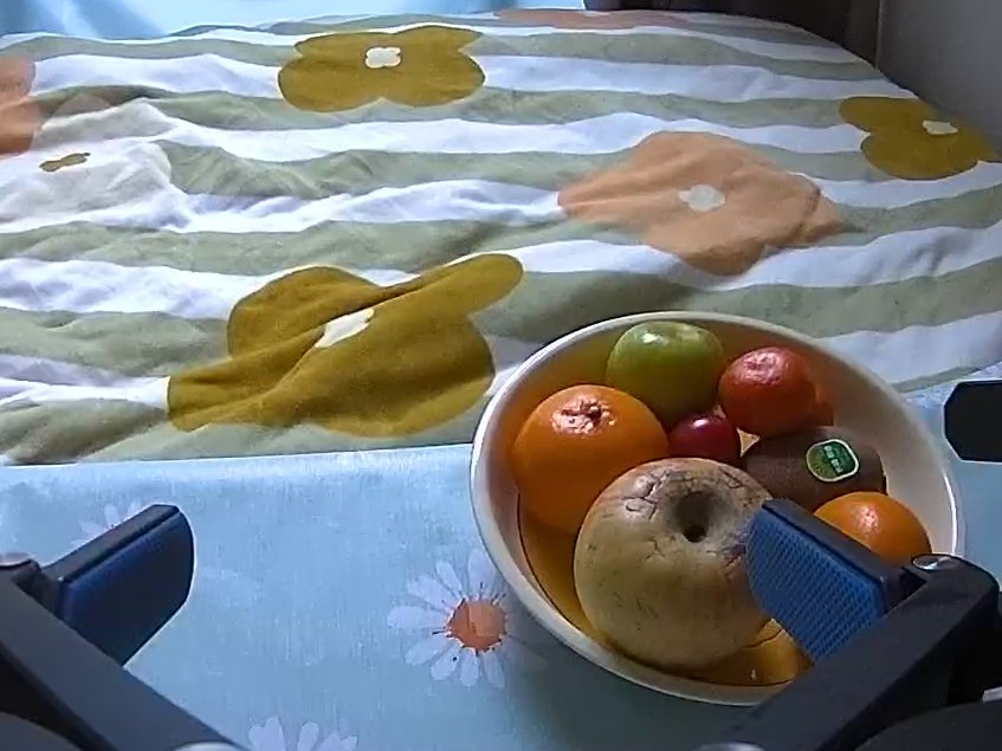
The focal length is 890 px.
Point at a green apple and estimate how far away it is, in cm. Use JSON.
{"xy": [670, 366], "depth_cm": 35.6}
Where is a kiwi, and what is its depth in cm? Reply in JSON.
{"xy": [808, 466], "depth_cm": 32.0}
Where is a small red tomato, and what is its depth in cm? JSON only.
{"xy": [703, 434], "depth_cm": 33.8}
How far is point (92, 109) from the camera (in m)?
1.029
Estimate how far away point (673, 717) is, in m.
0.281
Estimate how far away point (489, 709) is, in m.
0.287
